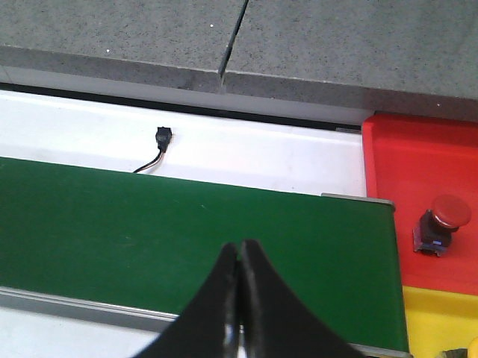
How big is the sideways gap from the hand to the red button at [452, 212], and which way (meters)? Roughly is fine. 0.22 meters right
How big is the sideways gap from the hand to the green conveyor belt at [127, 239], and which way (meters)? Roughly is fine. 0.12 meters left
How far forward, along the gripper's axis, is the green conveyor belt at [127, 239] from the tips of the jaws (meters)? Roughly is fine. Approx. 0.24 meters
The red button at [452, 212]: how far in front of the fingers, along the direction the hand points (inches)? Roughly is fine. Approx. 9 inches
